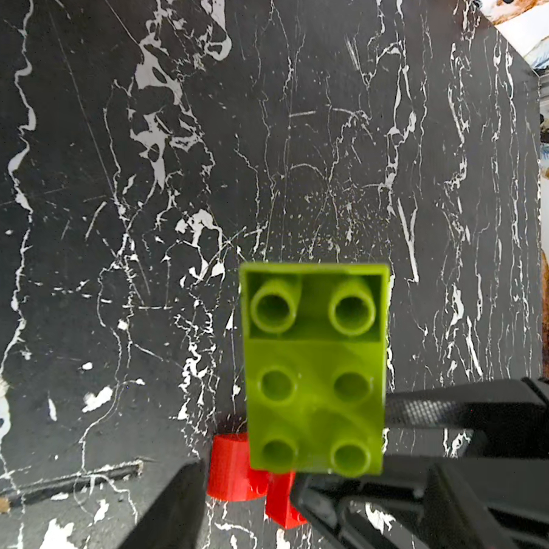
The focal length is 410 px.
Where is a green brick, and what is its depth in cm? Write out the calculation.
Pixel: (313, 309)
Opposite edges: (245, 369), (386, 370)
Apparent size = √((386 - 245)² + (370 - 369)²) = 141 px
Real size ≈ 3.0 cm
Depth = focal length × real size / apparent size = 410 × 3.0 / 141 = 8.7 cm
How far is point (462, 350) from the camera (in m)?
0.462
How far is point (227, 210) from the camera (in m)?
0.263
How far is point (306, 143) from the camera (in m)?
0.312
